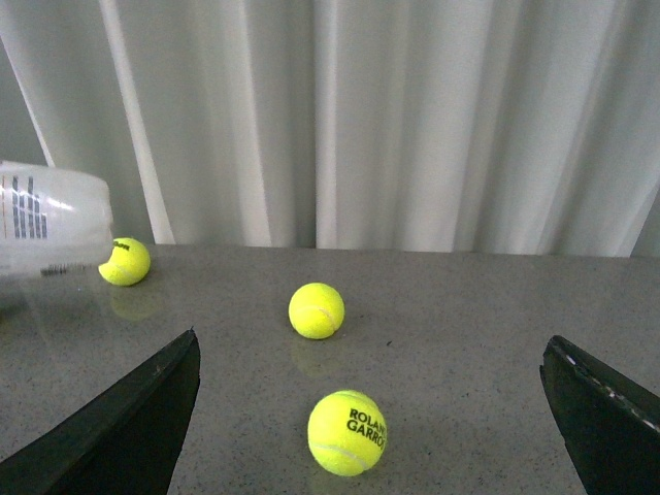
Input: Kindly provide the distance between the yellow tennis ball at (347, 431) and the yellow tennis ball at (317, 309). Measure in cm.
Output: ~16.8 cm
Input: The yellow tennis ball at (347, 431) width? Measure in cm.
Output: ~6.4 cm
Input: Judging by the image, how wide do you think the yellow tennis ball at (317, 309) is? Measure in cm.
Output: ~6.5 cm
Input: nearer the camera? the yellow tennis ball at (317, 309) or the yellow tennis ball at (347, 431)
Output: the yellow tennis ball at (347, 431)
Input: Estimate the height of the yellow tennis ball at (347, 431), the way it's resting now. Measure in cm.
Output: ~6.9 cm
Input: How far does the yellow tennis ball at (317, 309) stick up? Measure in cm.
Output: ~6.4 cm
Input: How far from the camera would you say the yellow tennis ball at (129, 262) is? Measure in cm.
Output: ~56.9 cm
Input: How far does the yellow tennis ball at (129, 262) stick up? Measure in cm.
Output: ~6.7 cm
